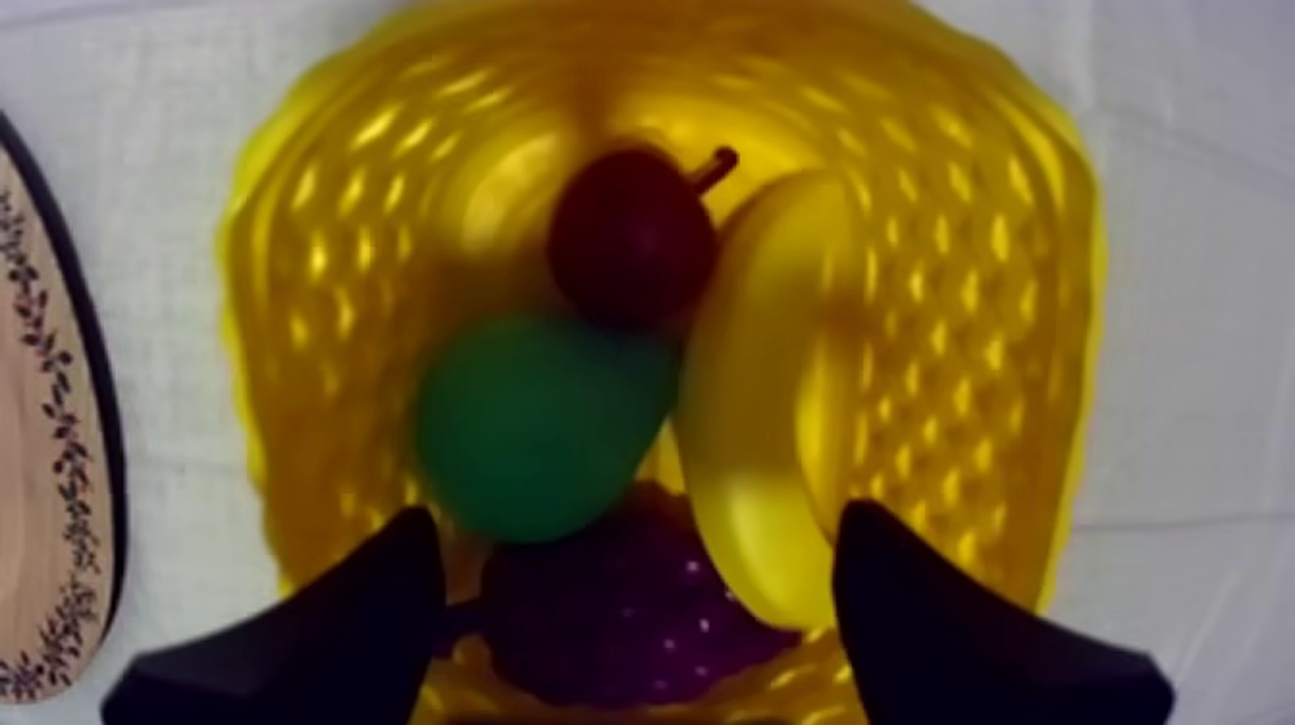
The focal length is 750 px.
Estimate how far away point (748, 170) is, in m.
0.221
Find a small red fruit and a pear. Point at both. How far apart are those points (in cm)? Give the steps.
Small red fruit: pixel (627, 238), depth ≈ 18.2 cm
Pear: pixel (528, 425), depth ≈ 17.9 cm
Offset across the image ≈ 5.1 cm
Depth offset = 18.2 - 17.9 = 0.3 cm
Straight-line distance = √(offset across the image² + depth offset²) = √(5.1² + 0.3²) = 5.1 cm
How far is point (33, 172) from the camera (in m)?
0.188
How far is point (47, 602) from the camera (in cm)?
22.2
